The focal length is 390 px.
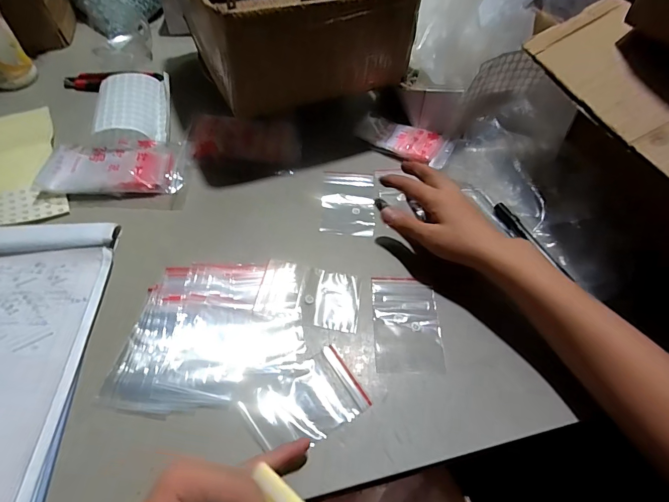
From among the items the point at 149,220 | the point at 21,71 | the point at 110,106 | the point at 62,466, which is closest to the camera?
the point at 62,466

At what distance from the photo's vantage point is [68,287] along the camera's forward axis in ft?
1.31

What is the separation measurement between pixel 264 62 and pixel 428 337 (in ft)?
1.12

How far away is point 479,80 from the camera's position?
505 mm

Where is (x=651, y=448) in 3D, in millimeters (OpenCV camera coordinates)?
(247, 154, 303)

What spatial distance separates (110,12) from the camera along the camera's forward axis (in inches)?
26.91

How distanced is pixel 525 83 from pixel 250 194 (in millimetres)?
410

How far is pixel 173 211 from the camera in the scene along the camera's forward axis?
48.2 cm

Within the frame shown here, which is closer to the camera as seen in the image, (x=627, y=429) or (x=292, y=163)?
(x=627, y=429)

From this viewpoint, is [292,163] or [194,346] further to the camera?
[292,163]

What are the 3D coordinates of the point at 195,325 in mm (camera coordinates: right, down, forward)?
(-139, 74, 387)

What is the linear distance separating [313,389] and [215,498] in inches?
5.24

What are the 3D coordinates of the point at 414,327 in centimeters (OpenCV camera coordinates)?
(8.3, 7.9, 40.1)

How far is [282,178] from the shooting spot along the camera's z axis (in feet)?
1.71

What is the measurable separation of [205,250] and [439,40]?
0.39 meters

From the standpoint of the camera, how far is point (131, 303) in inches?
15.80

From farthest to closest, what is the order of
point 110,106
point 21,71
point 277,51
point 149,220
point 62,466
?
point 21,71 > point 110,106 > point 149,220 > point 277,51 > point 62,466

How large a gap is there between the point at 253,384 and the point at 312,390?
0.183ft

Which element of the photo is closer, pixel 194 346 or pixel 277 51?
pixel 194 346

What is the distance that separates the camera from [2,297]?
0.39 meters

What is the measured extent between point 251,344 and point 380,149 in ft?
1.07

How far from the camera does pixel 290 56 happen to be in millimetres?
425

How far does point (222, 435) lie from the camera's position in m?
0.34
